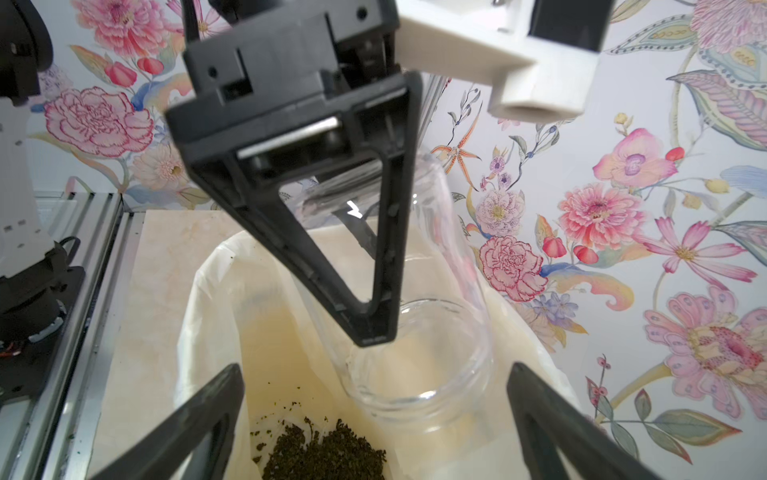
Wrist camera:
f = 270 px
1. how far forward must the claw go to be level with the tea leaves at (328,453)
0.134 metres
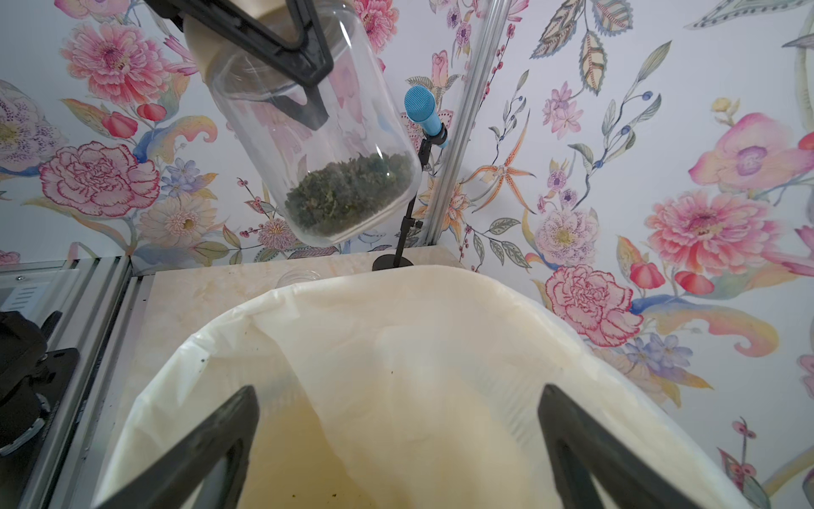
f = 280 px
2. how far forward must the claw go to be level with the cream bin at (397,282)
0.125 metres
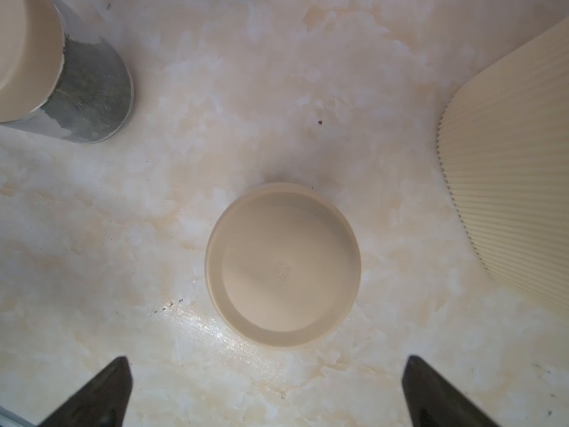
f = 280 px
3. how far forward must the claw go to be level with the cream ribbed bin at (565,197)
0.078 metres
